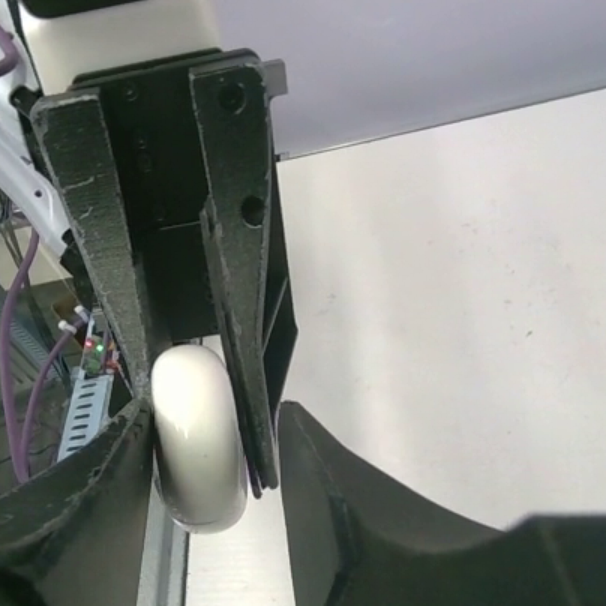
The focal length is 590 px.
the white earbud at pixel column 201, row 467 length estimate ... 4.9 centimetres
